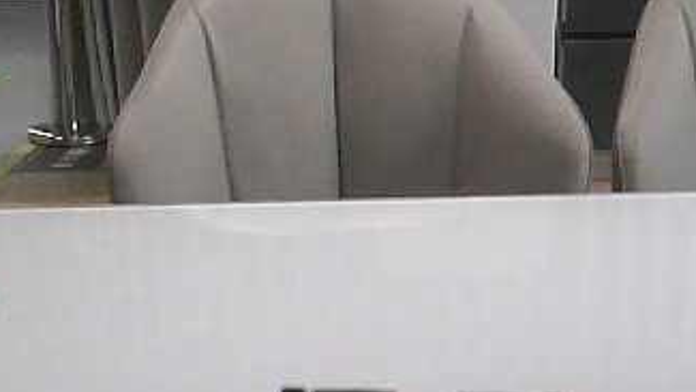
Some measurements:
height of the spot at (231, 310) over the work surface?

Around 0 mm.

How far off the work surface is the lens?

Around 271 mm.

